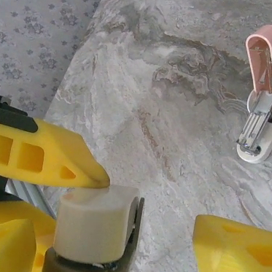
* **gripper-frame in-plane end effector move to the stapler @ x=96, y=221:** 0.5 centimeters left, then 1.2 centimeters up
